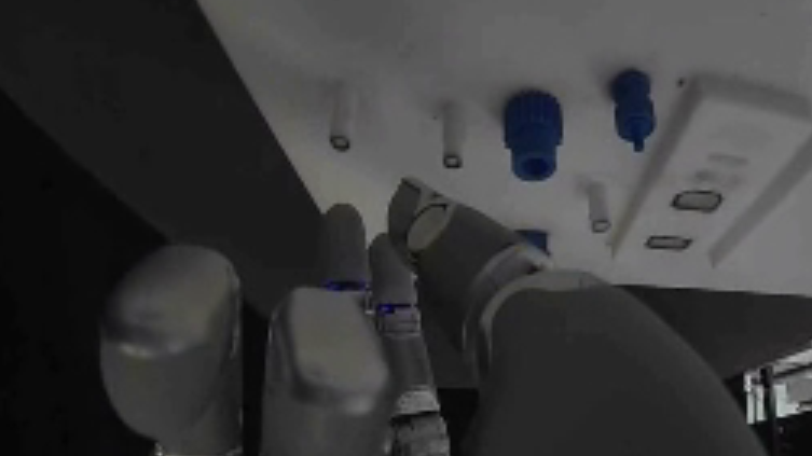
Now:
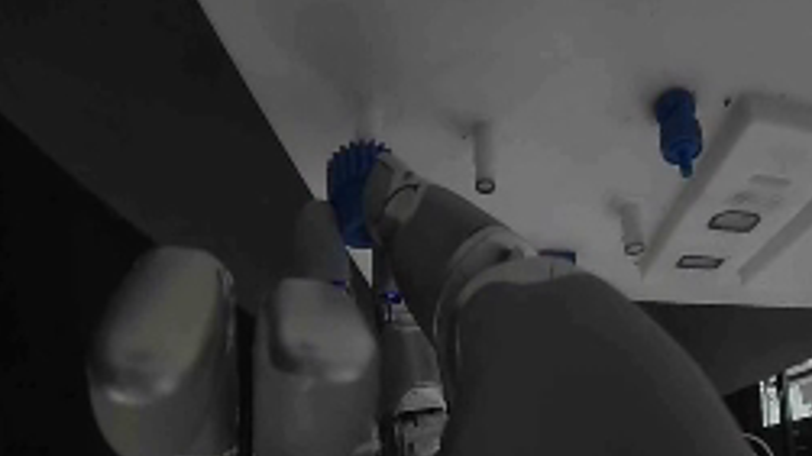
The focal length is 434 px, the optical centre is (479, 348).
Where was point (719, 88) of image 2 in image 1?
[673, 70]
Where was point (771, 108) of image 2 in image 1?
[723, 87]
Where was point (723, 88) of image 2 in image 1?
[677, 70]
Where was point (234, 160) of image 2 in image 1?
[223, 141]
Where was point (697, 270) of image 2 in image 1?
[666, 250]
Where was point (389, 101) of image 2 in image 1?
[365, 86]
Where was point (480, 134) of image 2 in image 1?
[448, 114]
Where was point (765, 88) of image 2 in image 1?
[716, 70]
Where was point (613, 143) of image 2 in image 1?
[575, 124]
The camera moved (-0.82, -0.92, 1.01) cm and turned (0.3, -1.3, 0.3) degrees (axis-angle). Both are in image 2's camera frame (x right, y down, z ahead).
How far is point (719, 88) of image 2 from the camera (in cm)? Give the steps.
In image 1: (673, 70)
Lens distortion: too large to triangulate
Depth by eye ≈ 11.5 cm
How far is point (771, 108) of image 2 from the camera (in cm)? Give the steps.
In image 1: (723, 87)
Lens distortion: too large to triangulate
Depth by eye ≈ 11.3 cm
